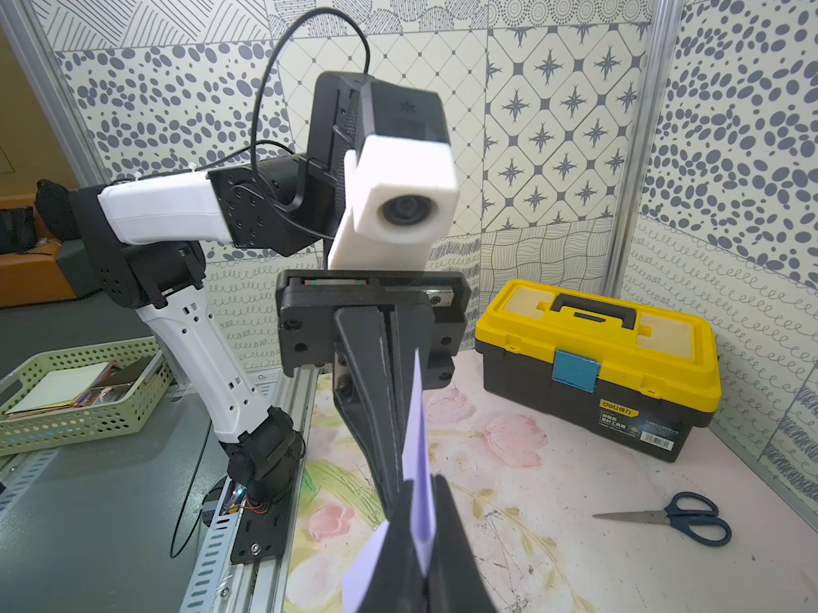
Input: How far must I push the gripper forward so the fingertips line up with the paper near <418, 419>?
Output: 3.2 centimetres
